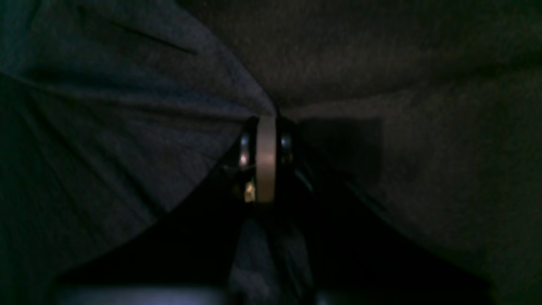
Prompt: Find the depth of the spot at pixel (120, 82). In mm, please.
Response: 119

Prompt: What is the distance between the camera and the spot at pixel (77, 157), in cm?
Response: 13.2

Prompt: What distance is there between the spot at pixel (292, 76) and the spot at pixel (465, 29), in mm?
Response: 75

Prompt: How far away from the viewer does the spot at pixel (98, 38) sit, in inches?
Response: 4.8

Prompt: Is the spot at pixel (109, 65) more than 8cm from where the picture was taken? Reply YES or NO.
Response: YES

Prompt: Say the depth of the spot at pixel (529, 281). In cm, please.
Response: 11.5

